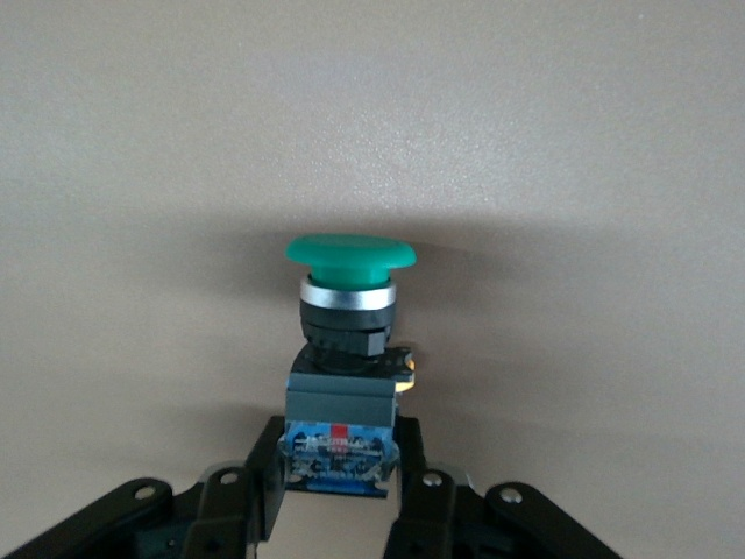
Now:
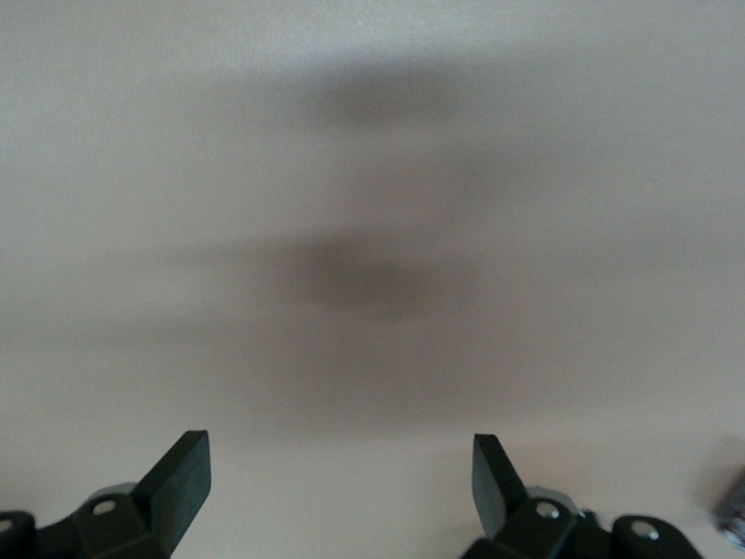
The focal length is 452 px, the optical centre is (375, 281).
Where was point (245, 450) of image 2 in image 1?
out of view
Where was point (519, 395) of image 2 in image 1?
out of view
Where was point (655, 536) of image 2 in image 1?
on the gripper
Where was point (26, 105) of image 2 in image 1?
[97, 20]
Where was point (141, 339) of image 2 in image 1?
[121, 421]
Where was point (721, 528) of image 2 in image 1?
out of view
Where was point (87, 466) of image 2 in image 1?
out of view
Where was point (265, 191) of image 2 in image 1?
[411, 229]
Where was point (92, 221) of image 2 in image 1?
[121, 213]
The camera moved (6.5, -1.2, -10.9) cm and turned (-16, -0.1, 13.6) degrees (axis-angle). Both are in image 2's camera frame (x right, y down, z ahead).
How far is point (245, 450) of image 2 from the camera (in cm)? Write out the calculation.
Match in image 1: out of view, so can't triangulate
Estimated depth ≈ 34.5 cm
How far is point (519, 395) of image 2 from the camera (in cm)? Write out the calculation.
Match in image 1: out of view, so can't triangulate
Estimated depth ≈ 31.7 cm
